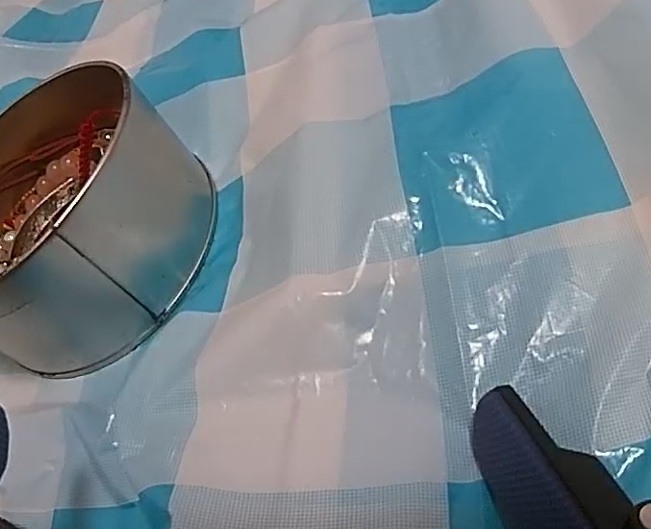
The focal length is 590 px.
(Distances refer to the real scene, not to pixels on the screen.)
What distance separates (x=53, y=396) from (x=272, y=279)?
8.2 cm

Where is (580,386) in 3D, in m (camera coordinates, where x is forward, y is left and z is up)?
(0.111, -0.052, -0.025)

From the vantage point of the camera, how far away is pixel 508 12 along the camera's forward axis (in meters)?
0.170

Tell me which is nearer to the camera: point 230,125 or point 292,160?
point 292,160

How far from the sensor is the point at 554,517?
0.078 metres

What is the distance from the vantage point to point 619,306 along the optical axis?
0.116 m

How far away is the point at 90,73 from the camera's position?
19.0 cm

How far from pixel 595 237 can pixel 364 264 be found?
5.6cm

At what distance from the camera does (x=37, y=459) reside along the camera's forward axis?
154mm

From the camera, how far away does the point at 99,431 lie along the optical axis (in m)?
0.150

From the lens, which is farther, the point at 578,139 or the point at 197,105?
the point at 197,105

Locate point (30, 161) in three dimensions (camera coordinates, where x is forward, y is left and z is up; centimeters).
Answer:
(21.2, 11.7, 4.1)

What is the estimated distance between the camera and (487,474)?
0.103m

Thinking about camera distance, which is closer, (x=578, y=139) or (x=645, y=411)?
(x=645, y=411)

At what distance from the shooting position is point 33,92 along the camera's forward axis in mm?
200

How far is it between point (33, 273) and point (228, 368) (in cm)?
5.7

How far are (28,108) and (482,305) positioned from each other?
0.593 ft

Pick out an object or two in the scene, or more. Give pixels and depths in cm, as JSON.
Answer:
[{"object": "round metal tin", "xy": [86, 282], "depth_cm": 15.1}]
